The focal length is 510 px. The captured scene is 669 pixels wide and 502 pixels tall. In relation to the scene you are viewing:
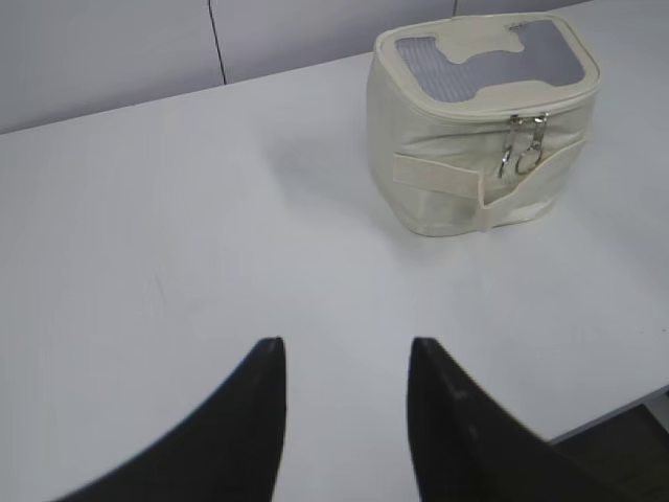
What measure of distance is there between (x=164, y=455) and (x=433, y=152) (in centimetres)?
37.5

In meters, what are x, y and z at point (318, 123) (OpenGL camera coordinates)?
(-0.020, 0.135, -0.630)

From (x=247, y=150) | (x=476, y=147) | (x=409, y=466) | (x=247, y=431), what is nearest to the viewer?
(x=247, y=431)

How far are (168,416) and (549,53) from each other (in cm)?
42.4

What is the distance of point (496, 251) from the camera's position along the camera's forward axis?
0.476 m

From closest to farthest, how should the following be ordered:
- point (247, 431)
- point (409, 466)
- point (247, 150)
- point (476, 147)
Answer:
point (247, 431) < point (409, 466) < point (476, 147) < point (247, 150)

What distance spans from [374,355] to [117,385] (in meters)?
0.196

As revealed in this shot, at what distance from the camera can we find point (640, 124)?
0.611 m

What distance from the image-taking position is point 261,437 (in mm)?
90

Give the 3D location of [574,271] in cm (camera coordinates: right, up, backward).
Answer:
(21.2, -3.3, -45.8)

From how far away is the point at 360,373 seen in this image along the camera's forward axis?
39.1 centimetres

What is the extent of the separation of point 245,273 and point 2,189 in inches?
11.80

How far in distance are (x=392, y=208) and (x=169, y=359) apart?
0.822 ft

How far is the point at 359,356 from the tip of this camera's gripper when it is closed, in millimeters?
289

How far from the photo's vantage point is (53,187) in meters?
0.553

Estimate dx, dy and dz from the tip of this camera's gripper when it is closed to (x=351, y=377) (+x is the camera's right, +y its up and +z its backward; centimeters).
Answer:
(1.0, -7.3, -27.0)

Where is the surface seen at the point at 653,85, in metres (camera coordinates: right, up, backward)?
(0.413, 0.193, -0.672)

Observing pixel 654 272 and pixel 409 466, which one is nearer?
pixel 409 466

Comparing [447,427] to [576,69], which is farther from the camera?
[576,69]

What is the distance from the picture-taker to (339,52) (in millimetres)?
778

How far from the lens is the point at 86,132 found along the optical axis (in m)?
0.626

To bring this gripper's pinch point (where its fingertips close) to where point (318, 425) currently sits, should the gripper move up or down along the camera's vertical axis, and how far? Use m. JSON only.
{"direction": "down", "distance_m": 0.099}

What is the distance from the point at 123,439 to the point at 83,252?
199 mm

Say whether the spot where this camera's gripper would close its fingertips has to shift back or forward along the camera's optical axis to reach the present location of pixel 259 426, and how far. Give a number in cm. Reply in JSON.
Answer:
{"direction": "back", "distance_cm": 3.1}

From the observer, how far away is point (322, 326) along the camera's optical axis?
42.2 centimetres

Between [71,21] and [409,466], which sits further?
[71,21]

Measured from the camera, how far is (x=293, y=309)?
43.5cm
